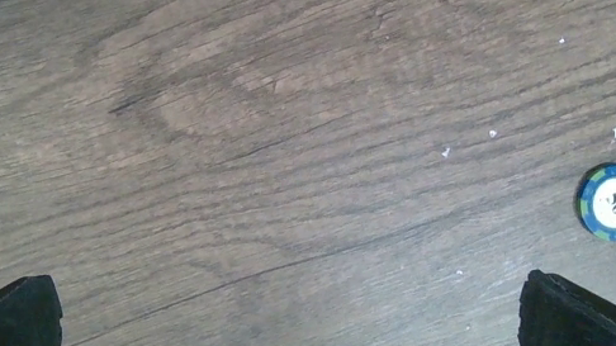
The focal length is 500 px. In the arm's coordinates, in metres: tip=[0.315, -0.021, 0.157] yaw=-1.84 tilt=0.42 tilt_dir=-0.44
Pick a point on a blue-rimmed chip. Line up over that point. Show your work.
Blue-rimmed chip: pixel (615, 198)
Spot straight below the gripper: (266, 189)
Gap right in the picture ≈ 0.181 m
Gap up in the picture ≈ -0.008 m
Picture right, in the arm's axes = (cos(yaw), sin(yaw)) = (cos(-1.84), sin(-1.84)) = (-0.266, -0.964)
Picture up, in the arm's axes = (-sin(yaw), cos(yaw)) = (0.964, -0.266)
Move = gap right * picture right + gap up * picture up = 0.181 * (-0.266, -0.964) + (-0.008) * (0.964, -0.266) = (-0.056, -0.172) m
Goal = tip + move = (0.315, -0.021) + (-0.056, -0.172) = (0.259, -0.193) m
Length of the move = sqrt((-0.056)^2 + (-0.172)^2) = 0.181 m
Lined up already (within 0.02 m)? 0.181 >= 0.02, so no
